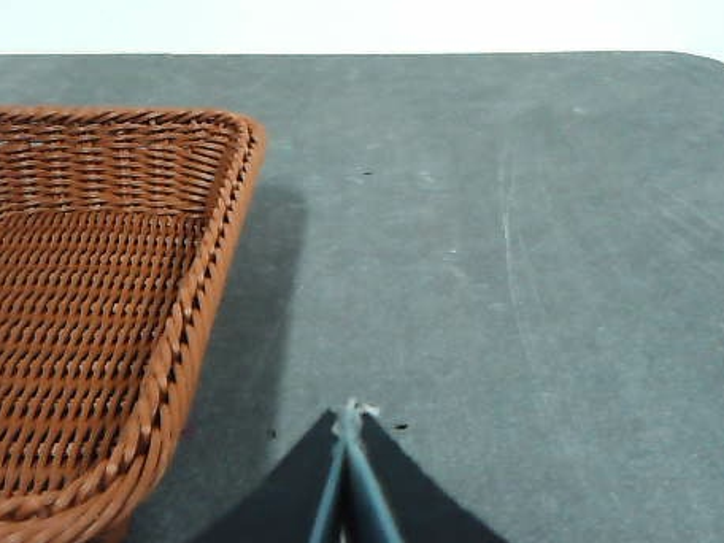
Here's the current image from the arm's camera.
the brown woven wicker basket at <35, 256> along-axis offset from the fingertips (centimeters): 24.9
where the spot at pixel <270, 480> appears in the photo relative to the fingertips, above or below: below
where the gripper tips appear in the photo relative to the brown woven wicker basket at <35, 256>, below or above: below
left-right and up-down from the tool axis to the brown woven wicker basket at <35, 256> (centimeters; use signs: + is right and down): (-16.9, 5.1)
